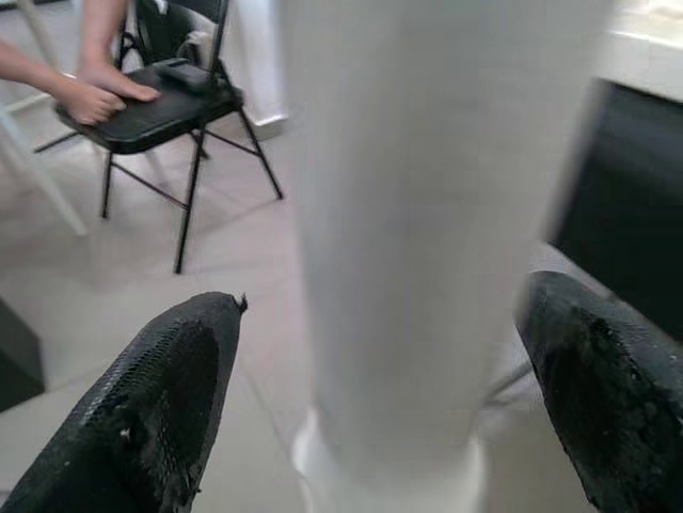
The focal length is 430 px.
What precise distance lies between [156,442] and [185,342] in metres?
0.017

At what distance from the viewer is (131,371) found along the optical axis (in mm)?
65

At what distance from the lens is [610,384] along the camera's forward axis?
6.6 cm

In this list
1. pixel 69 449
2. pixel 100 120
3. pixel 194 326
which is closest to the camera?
pixel 69 449

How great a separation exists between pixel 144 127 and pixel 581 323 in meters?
1.097

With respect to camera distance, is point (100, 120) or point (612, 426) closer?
point (612, 426)

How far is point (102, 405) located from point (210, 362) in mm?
25

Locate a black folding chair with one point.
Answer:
(160,112)

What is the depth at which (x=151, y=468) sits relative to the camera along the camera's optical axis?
63mm

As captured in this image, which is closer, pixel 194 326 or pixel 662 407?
pixel 662 407

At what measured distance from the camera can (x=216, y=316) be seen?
90 mm

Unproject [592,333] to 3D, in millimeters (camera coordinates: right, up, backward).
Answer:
(41, -14, -70)

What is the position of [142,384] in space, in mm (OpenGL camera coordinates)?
(-30, -20, -64)

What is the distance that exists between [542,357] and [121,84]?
1238 millimetres

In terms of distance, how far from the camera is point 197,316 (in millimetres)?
85

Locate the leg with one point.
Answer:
[406, 213]

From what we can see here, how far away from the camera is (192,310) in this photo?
89mm

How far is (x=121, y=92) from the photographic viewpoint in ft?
3.558

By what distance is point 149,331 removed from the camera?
7.6cm
